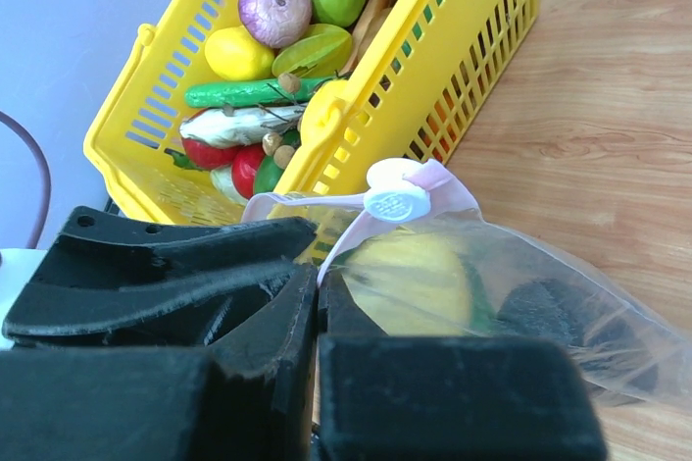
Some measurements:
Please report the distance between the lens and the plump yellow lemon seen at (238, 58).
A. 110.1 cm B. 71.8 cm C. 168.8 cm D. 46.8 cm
D

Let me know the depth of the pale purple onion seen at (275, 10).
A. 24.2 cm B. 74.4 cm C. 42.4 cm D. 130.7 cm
C

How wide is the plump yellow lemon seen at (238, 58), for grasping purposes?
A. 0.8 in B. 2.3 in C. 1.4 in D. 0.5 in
B

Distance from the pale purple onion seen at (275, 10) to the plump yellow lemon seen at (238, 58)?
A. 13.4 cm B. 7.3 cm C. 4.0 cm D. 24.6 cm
B

